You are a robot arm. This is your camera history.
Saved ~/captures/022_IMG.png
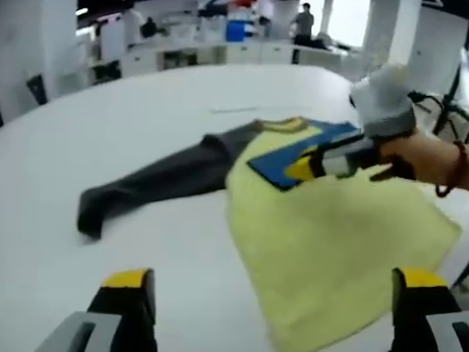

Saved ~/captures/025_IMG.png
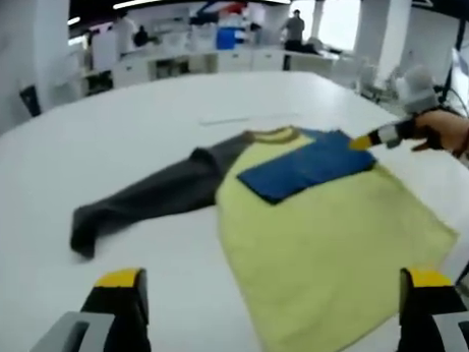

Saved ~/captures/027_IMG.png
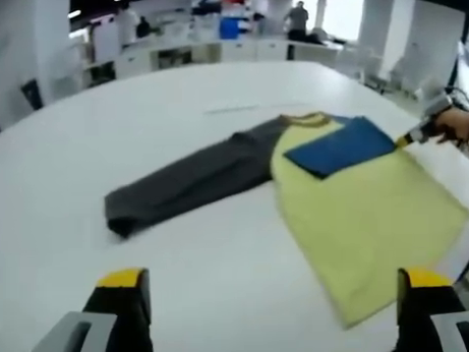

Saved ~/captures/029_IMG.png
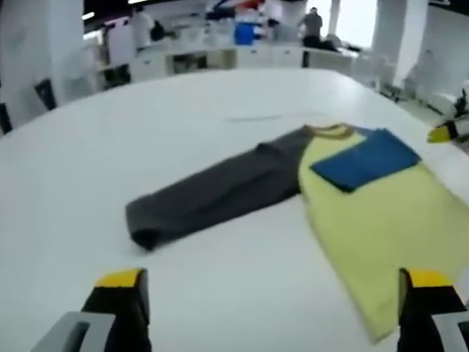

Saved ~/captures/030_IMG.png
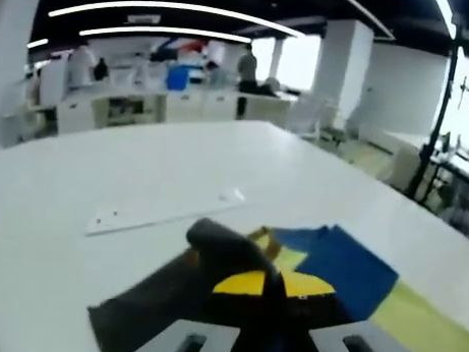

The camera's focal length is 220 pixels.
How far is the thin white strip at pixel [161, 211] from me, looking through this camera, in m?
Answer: 0.351 m.
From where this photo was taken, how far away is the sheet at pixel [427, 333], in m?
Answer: 0.133 m.
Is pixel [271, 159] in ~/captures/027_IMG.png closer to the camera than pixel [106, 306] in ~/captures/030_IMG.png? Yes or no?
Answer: No.
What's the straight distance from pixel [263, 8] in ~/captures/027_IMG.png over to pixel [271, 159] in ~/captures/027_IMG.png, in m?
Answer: 6.569 m.
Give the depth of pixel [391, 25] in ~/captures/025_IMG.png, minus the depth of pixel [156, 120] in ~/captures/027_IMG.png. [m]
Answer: 2.014 m.
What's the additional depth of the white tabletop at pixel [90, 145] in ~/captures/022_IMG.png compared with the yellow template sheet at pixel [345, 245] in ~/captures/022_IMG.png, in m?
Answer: 0.197 m.
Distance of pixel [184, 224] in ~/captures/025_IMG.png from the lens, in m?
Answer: 0.287 m.
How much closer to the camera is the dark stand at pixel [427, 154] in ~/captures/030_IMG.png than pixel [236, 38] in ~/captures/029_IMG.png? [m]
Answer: 1.581 m.
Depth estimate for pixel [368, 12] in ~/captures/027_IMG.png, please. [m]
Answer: 2.832 m.
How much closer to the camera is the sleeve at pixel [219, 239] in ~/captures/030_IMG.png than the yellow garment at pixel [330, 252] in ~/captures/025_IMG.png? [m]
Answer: 0.103 m.
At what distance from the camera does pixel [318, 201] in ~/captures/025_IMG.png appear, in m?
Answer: 0.313 m.
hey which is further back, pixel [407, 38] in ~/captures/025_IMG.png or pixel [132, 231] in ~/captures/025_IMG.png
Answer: Pixel [407, 38] in ~/captures/025_IMG.png.
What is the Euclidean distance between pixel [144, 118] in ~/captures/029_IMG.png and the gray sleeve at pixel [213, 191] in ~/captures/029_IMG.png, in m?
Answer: 0.386 m.
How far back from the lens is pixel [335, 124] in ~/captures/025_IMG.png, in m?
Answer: 0.548 m.
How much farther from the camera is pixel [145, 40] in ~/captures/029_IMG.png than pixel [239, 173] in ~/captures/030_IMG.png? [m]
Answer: 2.849 m.
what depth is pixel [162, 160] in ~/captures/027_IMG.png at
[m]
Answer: 0.380 m.
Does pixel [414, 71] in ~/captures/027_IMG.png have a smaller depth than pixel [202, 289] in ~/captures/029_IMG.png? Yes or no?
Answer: No.
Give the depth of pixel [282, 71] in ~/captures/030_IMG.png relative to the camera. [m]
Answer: 5.415 m.
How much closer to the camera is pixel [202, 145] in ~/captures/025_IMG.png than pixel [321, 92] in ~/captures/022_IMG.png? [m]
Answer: 0.267 m.
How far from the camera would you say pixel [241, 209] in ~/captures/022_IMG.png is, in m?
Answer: 0.290 m.
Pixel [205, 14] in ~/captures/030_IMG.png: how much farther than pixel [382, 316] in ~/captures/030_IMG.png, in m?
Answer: 4.489 m.
